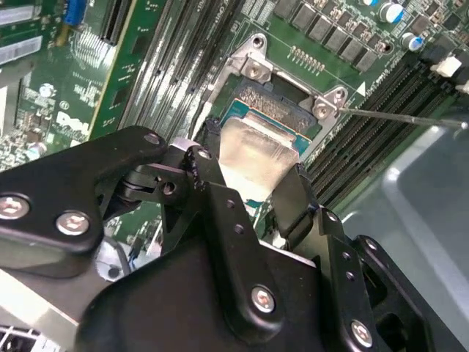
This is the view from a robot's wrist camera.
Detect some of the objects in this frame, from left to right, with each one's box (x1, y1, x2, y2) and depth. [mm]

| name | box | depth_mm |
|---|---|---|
| green motherboard | [0, 0, 469, 251] | 163 |
| blue-white capacitor | [25, 142, 47, 161] | 190 |
| black RAM slot | [100, 0, 130, 45] | 138 |
| blue-white capacitor | [379, 3, 405, 23] | 136 |
| blue-white capacitor | [402, 33, 424, 52] | 144 |

